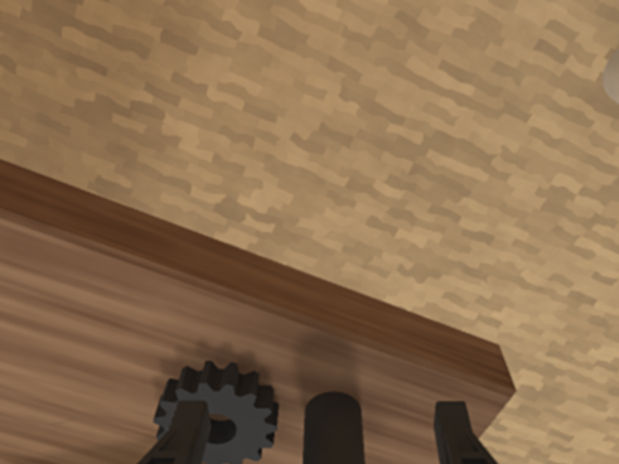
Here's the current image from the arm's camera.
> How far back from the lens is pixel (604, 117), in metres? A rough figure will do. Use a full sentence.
The camera is separated from pixel (604, 117) by 0.91 metres.
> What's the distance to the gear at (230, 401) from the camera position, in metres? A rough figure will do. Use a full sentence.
From the viewpoint of this photo, the gear at (230, 401) is 0.20 metres away.
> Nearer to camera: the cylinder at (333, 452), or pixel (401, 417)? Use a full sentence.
Checking the cylinder at (333, 452) against pixel (401, 417), the one with less depth is the cylinder at (333, 452).
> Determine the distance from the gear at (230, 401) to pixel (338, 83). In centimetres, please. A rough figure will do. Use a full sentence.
As the crow flies, the gear at (230, 401) to pixel (338, 83) is 75 centimetres.
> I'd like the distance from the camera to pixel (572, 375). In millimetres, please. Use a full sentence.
Pixel (572, 375) sits 1154 millimetres from the camera.
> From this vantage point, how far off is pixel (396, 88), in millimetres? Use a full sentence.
Pixel (396, 88) appears at a camera distance of 902 millimetres.
